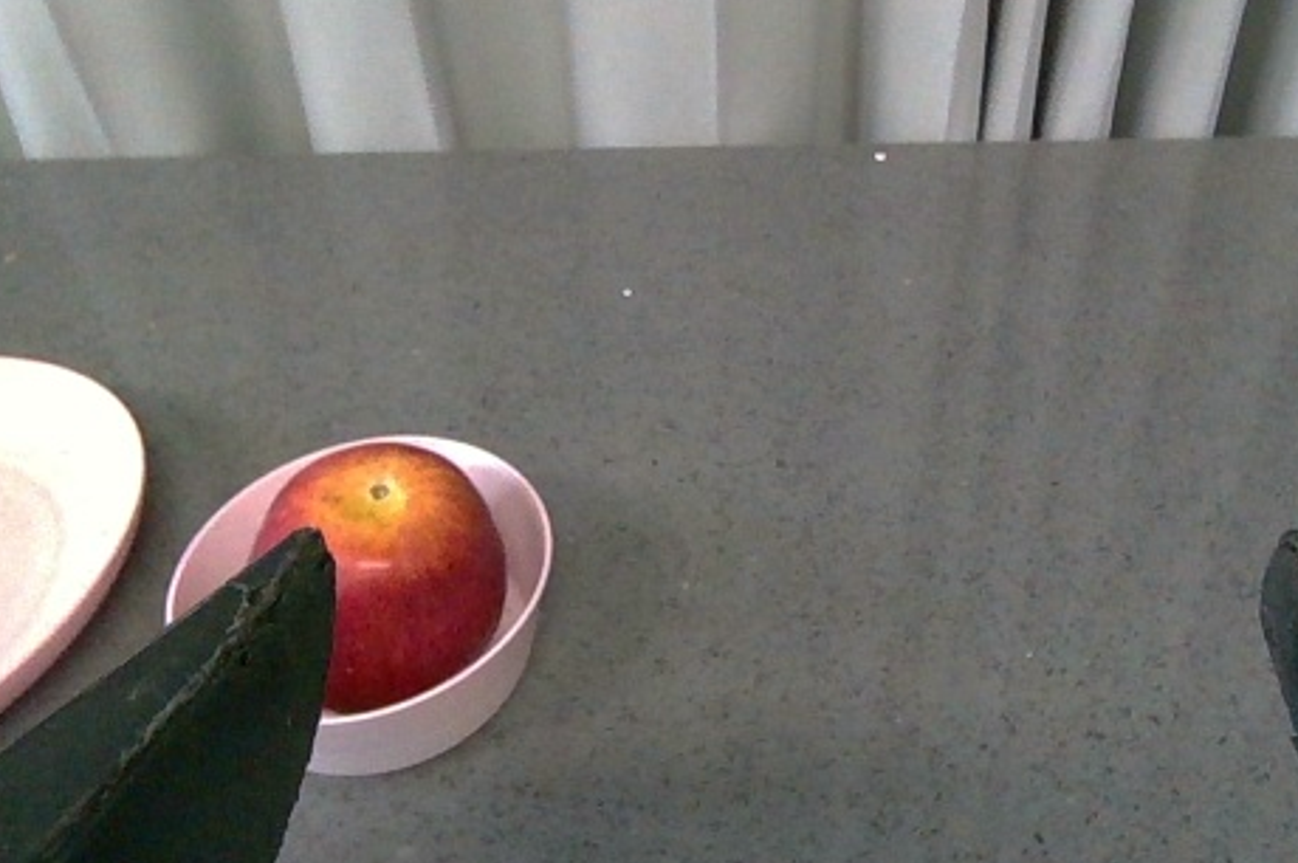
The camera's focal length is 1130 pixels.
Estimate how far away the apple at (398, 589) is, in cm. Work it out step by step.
Real size ≈ 8.0 cm
Opposite edges: (329, 452), (443, 679)
Size in pixels = √((443 - 329)² + (679 - 452)²) = 254 px
Depth = focal length · real size / size in pixels = 1130 · 8.0 / 254 = 35.6 cm
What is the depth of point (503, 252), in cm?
60.3
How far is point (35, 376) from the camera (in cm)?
48.4
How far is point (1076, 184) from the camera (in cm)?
67.4
